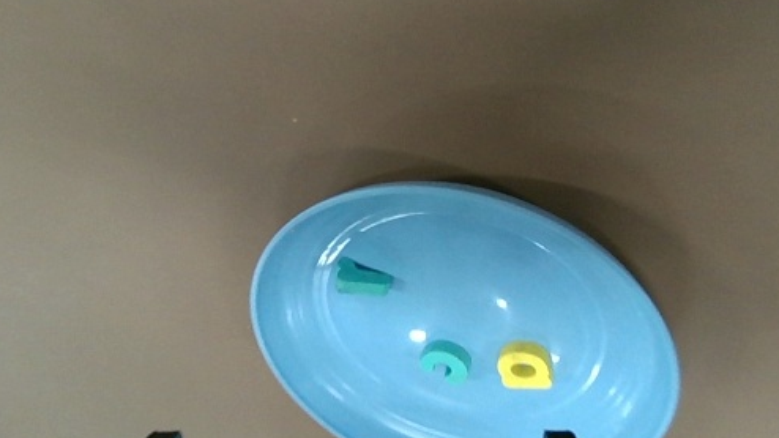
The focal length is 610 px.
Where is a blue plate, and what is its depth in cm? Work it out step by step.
Location: (611, 404)
Edges: (257, 264), (674, 413)
Span in the image = √((674 - 257)² + (413 - 264)²) = 443 px
Physical span ≈ 19.1 cm
Depth = focal length · physical span / span in the image = 610 · 19.1 / 443 = 26.3 cm
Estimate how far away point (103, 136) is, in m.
0.29
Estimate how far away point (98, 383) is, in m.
0.44
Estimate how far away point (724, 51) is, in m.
0.19
